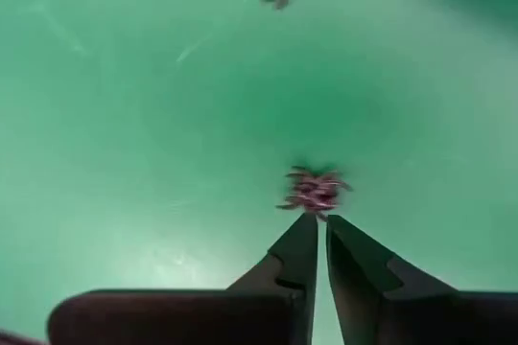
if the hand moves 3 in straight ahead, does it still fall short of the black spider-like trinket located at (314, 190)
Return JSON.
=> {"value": false}
